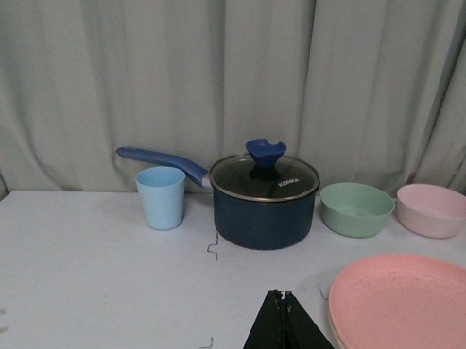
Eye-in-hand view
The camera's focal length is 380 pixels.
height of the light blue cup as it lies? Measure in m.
0.083 meters
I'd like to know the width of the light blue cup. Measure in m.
0.066 meters
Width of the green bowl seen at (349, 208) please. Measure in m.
0.112 meters
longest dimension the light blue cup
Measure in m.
0.103 meters
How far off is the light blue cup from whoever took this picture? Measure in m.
0.556 meters
